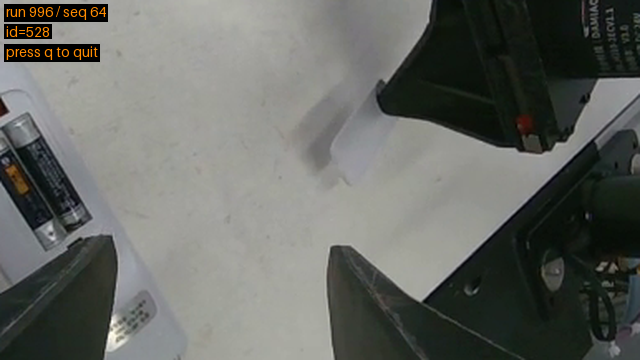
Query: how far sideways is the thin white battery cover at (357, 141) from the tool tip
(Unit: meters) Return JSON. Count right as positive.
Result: {"right_m": 0.062}
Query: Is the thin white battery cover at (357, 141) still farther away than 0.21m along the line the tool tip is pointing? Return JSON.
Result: {"value": false}
